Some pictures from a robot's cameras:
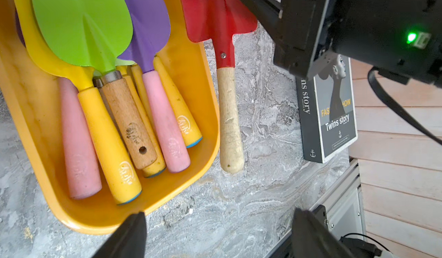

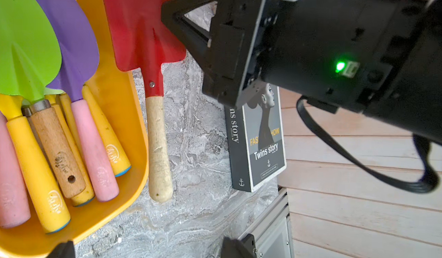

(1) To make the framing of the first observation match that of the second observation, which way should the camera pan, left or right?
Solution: Right.
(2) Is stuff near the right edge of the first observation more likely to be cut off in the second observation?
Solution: No.
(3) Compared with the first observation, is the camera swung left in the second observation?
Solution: No.
